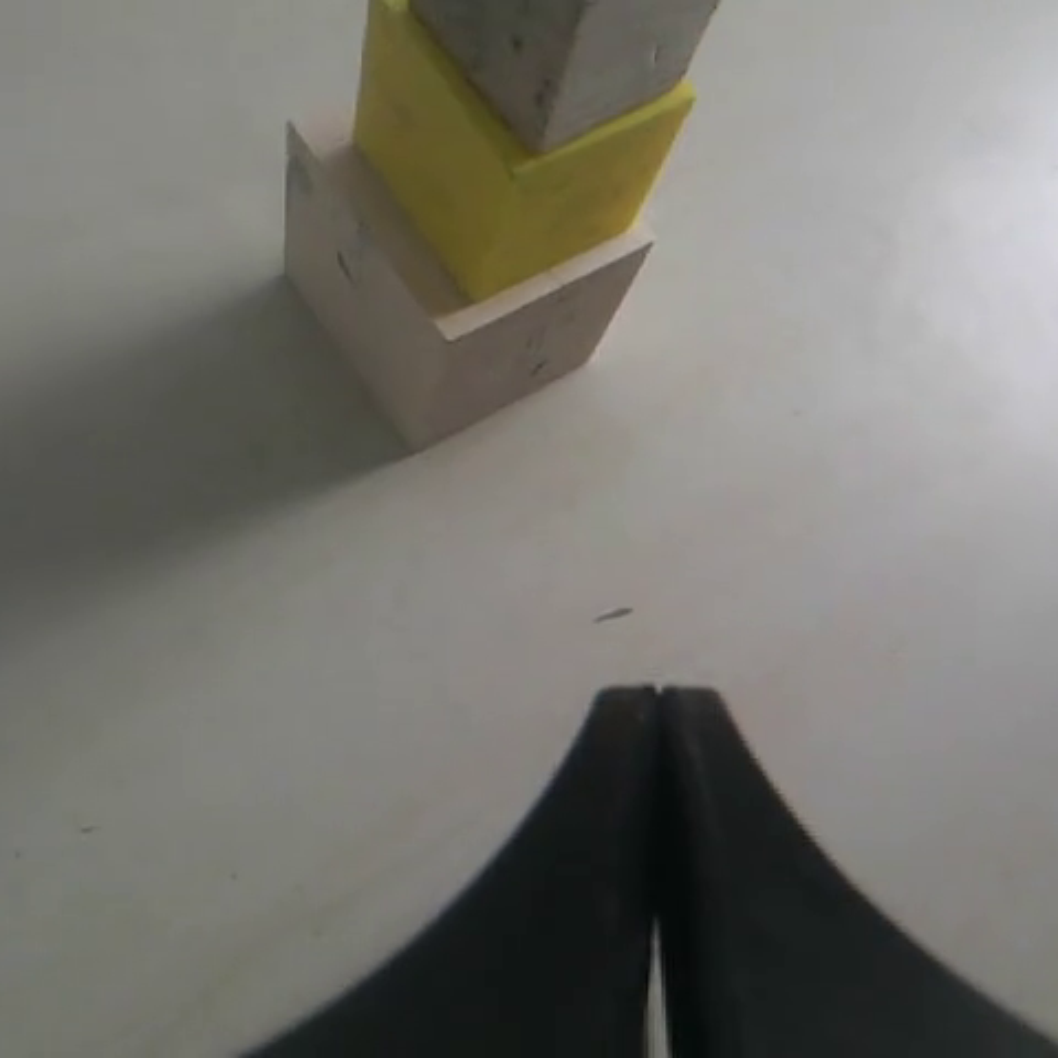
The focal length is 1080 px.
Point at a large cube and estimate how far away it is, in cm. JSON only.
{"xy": [501, 210], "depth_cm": 27.0}
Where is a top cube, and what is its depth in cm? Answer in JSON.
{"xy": [560, 67], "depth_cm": 23.5}
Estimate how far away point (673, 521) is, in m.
0.390
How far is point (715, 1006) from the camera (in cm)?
6.4
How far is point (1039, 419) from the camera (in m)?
0.464
